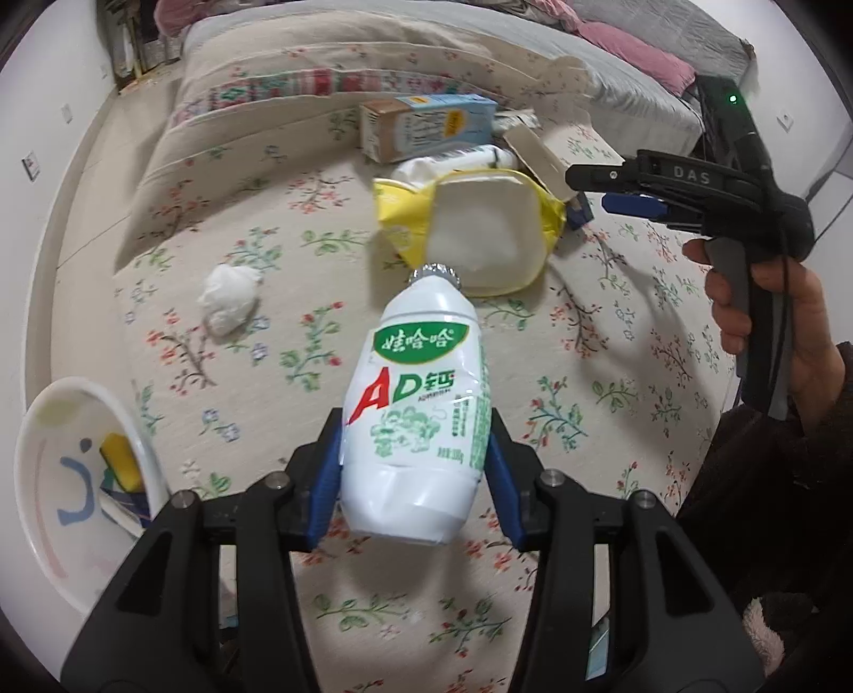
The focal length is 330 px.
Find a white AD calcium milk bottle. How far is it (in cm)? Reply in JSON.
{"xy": [422, 422], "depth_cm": 10.2}
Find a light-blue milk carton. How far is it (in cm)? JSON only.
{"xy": [427, 125], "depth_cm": 22.4}
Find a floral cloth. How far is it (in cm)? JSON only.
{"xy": [613, 374], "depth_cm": 19.3}
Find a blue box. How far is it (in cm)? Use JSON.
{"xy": [539, 161], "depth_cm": 22.1}
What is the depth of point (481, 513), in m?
0.15
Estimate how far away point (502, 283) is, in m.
0.19
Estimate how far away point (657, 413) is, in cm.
18.5
